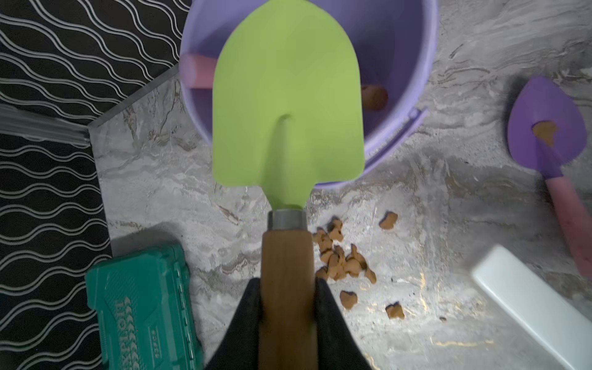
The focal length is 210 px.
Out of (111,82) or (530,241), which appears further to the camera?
(111,82)

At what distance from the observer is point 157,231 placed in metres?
0.406

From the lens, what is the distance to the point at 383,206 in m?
0.299

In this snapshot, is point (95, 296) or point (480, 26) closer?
point (480, 26)

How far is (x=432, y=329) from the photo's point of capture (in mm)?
273

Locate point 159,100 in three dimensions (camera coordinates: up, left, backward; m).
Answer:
(0.144, 0.273, -0.427)

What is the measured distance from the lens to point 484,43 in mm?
279

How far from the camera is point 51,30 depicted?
0.316m

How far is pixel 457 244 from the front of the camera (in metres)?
0.272

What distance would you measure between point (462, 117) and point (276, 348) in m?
0.343

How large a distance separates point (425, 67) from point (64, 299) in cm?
64.5

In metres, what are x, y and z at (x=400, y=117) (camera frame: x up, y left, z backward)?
(0.036, -0.073, -0.138)

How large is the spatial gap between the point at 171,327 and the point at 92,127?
474mm

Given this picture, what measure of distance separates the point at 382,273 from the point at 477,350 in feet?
0.435

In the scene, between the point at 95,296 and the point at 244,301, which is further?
the point at 95,296

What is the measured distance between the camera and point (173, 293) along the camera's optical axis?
1.111ft

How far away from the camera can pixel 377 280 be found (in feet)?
0.969
